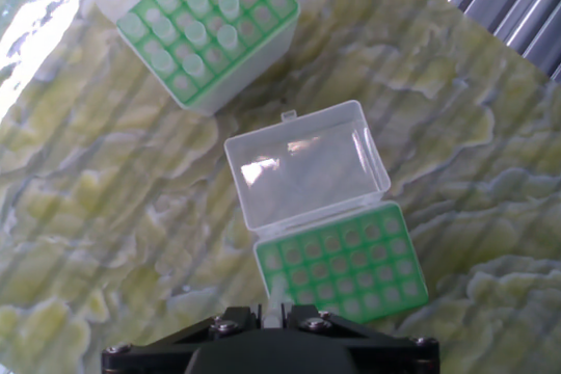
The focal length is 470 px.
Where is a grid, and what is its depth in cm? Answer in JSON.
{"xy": [346, 264], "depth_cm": 37.7}
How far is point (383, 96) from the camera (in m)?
0.504
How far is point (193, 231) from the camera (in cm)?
50.9
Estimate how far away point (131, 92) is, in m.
0.502
